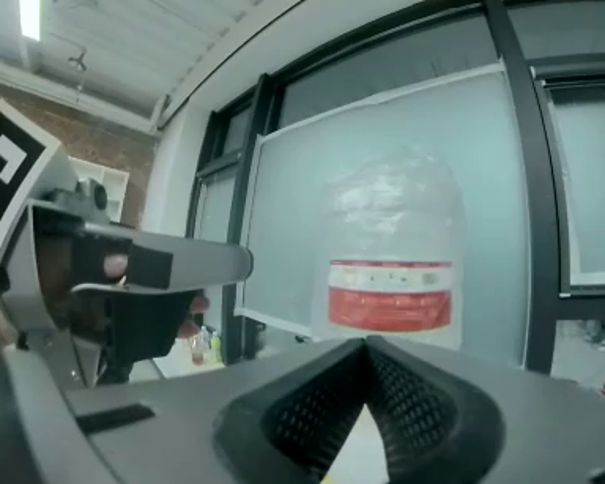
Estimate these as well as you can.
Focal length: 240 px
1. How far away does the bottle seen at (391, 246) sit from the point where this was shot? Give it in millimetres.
Approximately 303mm.
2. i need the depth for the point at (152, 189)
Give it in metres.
Approximately 2.599m.
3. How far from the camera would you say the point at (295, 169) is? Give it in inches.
Approximately 53.7in.
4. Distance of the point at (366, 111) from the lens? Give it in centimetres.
Approximately 105.2cm.
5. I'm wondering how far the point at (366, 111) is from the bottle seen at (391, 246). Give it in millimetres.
Approximately 1013mm.
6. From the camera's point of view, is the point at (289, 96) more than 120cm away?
Yes.
